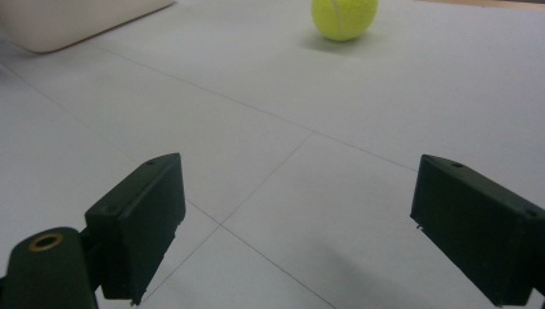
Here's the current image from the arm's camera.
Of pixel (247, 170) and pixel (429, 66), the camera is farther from pixel (429, 66).
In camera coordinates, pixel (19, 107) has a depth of 26.4 cm.
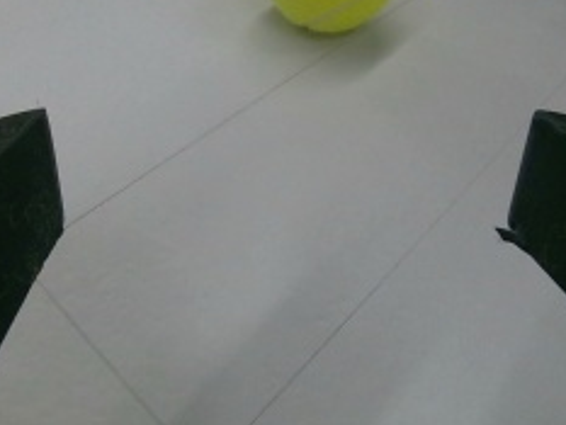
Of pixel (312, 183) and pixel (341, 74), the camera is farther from pixel (341, 74).
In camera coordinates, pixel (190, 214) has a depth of 18.8 cm.
